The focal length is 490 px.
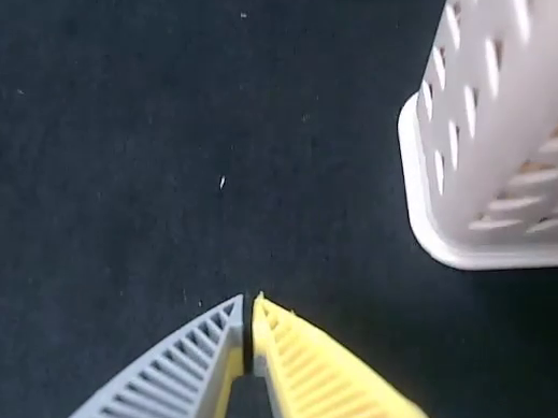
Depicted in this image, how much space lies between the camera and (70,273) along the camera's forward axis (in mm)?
175

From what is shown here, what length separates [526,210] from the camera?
0.13 meters

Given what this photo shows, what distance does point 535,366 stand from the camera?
15.5cm

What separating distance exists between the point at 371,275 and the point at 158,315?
0.245 ft

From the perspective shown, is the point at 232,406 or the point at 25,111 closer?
the point at 232,406

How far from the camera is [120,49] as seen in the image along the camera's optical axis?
8.23 inches

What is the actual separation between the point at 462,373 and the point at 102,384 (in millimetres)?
117

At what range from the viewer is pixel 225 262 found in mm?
172

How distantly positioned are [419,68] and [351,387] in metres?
0.14

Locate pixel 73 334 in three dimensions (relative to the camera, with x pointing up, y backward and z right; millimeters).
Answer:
(-43, -167, -71)

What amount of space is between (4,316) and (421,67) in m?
0.18

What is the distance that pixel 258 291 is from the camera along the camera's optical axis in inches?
6.61

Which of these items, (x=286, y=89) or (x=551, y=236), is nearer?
(x=551, y=236)

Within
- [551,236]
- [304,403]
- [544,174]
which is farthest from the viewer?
[551,236]

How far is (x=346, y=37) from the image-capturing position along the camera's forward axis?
205 mm

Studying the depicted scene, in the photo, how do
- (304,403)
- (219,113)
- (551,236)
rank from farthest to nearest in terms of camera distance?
(219,113) → (551,236) → (304,403)

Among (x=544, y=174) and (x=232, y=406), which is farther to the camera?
(x=232, y=406)

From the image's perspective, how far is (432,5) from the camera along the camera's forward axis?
208 millimetres

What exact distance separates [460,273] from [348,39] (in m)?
0.10

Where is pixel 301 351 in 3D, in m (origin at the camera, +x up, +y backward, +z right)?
(-0.032, -0.107, 0.005)

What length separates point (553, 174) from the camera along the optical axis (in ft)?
0.37

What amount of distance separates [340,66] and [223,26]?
0.176ft

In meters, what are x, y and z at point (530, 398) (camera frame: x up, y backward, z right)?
(-0.058, -0.151, 0.078)
